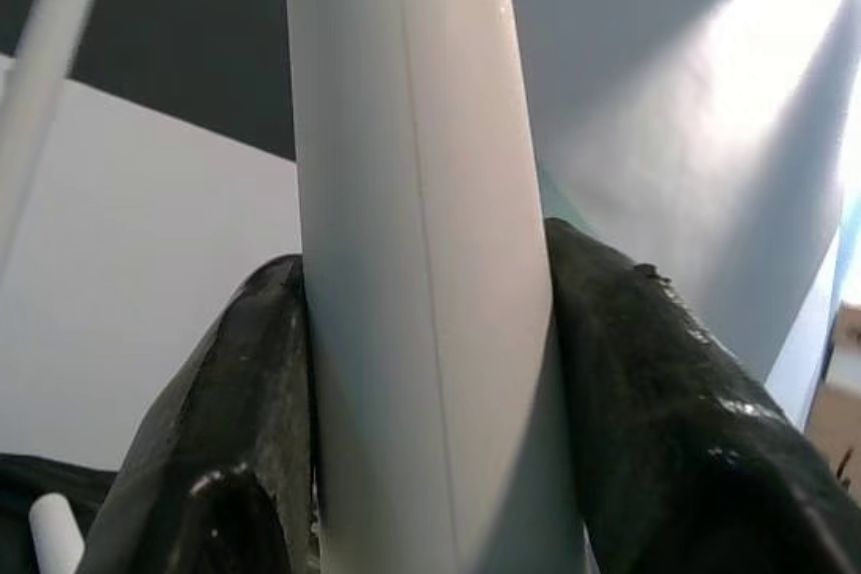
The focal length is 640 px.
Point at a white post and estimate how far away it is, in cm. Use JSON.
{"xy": [445, 480], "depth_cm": 6.7}
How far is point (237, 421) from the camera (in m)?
0.060
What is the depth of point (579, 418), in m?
0.071
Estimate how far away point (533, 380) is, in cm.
7.2
